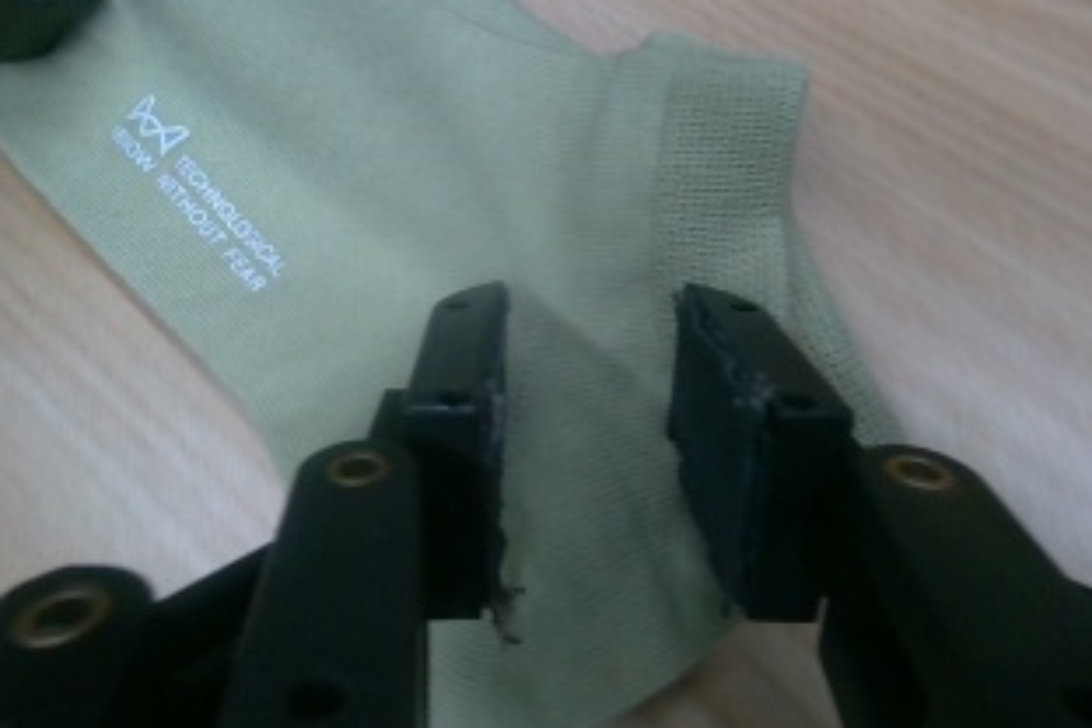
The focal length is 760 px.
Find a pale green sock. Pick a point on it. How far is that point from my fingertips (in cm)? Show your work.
Where the fingertips would meet: at (576, 362), depth: about 11.2 cm
Pale green sock: at (320, 138), depth: about 13.0 cm
Ahead = object depth - fingertip depth = 13.0 - 11.2 = 1.8 cm
Right of the fingertips: about -4.2 cm
Down from the fingertips: about -3.7 cm
Straight-line distance = sqrt(ahead^2 + right^2 + down^2) = sqrt(1.8^2 + (-4.2)^2 + (-3.7)^2) = 5.9 cm
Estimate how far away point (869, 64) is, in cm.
12.8
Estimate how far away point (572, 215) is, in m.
0.103
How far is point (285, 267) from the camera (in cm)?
10.8
